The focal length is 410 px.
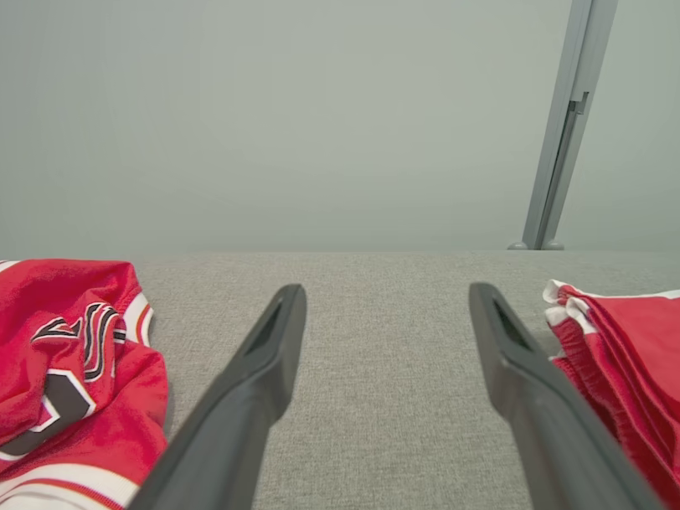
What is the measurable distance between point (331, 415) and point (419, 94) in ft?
1.736

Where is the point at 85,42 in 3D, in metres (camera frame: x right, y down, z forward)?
(-0.349, -0.295, 0.616)

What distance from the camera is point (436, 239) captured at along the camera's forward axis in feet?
2.405

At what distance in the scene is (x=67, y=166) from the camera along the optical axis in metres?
0.702

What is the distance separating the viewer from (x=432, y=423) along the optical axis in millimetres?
223

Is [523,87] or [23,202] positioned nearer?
[523,87]

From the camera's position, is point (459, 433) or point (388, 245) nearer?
point (459, 433)

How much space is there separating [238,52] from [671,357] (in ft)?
2.059

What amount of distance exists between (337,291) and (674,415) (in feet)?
0.839

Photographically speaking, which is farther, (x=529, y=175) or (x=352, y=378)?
(x=529, y=175)

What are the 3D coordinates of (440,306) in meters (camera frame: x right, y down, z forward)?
(0.082, 0.042, 0.324)

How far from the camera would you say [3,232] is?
762mm

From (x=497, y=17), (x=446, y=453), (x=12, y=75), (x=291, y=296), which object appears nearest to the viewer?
(x=291, y=296)

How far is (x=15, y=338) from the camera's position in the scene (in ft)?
0.867

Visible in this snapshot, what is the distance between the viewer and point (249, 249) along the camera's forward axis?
2.476ft

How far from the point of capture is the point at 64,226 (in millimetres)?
751

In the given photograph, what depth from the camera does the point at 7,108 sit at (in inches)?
26.11

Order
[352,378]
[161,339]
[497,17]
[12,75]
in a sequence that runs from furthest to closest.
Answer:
[12,75]
[497,17]
[161,339]
[352,378]

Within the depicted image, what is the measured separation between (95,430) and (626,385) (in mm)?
261

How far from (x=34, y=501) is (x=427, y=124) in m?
0.614

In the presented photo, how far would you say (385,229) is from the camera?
2.386 feet

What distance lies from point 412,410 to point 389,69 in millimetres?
525

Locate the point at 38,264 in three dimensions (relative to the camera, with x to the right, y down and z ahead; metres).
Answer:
(-0.191, 0.006, 0.287)
